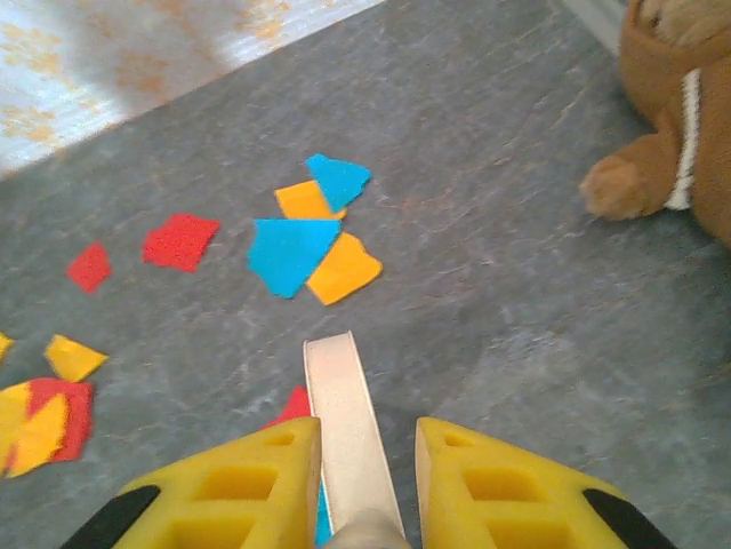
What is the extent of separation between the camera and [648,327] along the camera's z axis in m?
0.27

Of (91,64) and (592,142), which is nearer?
(592,142)

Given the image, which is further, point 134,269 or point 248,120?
point 248,120

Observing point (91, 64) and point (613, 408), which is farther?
point (91, 64)

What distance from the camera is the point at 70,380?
0.36 m

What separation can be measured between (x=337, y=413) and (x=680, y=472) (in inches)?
7.79

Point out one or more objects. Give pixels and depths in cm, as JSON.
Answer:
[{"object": "white brush", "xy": [346, 418], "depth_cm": 16.1}, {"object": "brown teddy bear", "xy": [675, 125], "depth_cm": 26.5}]

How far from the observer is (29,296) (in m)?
0.42

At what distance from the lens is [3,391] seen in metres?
0.38

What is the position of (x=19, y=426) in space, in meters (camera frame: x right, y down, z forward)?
(-0.283, 0.125, 0.357)

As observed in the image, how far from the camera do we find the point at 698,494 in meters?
0.23

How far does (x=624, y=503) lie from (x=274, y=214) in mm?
354

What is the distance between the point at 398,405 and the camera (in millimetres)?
288

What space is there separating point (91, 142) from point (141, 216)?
15.6cm

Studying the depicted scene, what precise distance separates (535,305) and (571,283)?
0.03m

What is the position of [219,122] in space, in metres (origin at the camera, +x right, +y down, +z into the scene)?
(-0.155, -0.153, 0.460)

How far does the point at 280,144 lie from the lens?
16.57 inches

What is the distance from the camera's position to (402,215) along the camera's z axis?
35.0 centimetres
